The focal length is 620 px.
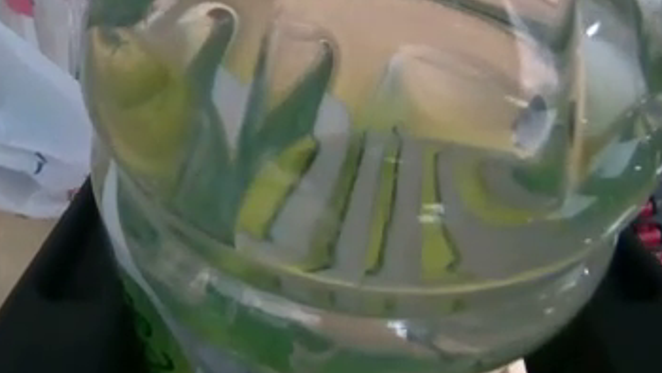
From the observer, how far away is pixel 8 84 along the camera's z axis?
20.2 centimetres

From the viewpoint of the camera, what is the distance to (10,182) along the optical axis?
8.53 inches

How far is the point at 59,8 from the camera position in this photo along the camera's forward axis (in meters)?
0.296

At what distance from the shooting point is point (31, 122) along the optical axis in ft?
0.697

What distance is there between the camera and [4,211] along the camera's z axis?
235mm

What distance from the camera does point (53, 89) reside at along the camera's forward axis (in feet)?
0.708

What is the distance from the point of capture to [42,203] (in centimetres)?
23.1

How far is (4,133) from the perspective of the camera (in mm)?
207
